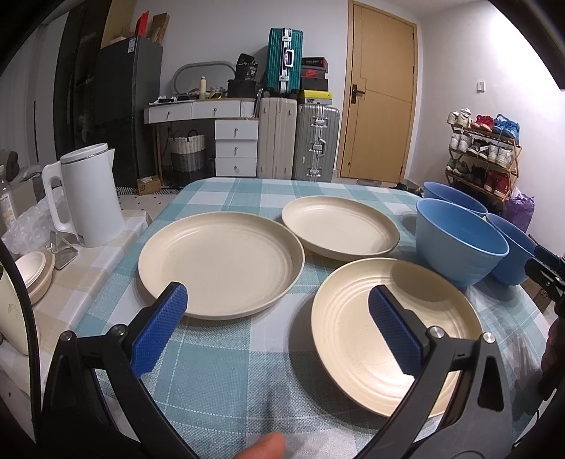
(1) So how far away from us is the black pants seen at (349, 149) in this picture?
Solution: Not in frame.
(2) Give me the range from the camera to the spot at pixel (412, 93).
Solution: 232.2 centimetres.
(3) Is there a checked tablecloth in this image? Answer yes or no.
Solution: Yes.
